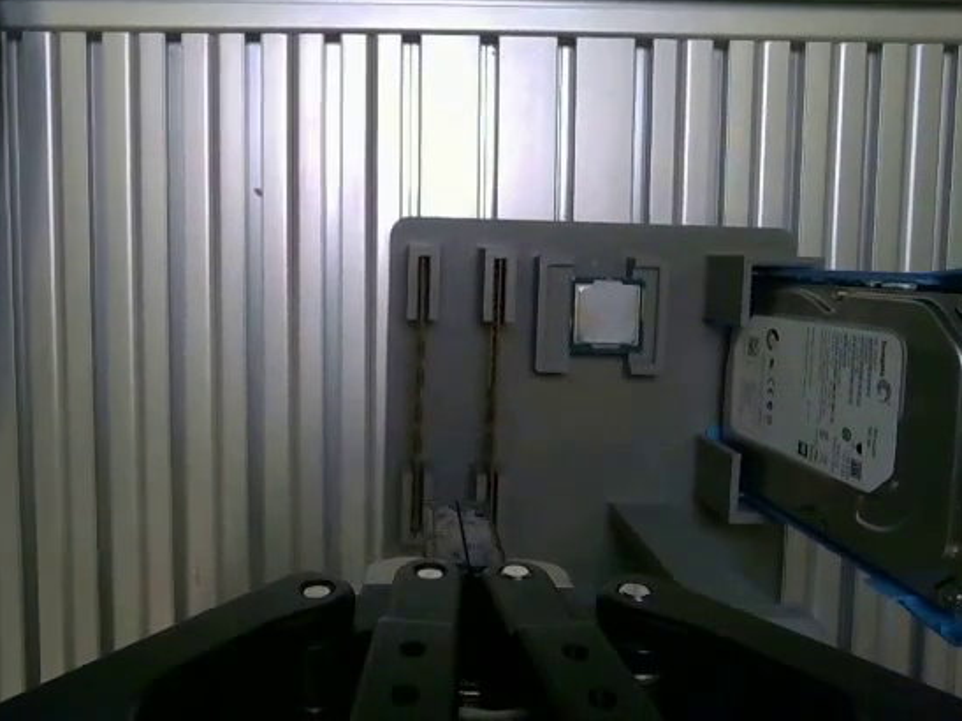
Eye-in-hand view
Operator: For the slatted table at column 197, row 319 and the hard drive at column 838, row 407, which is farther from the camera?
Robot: slatted table
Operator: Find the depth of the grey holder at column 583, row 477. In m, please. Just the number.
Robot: 0.355
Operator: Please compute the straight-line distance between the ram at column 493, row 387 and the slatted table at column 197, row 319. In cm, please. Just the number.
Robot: 15.4
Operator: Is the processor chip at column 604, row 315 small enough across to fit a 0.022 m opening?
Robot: no
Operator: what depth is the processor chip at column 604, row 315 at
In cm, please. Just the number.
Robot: 33.9
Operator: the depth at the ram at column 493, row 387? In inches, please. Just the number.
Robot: 13.7
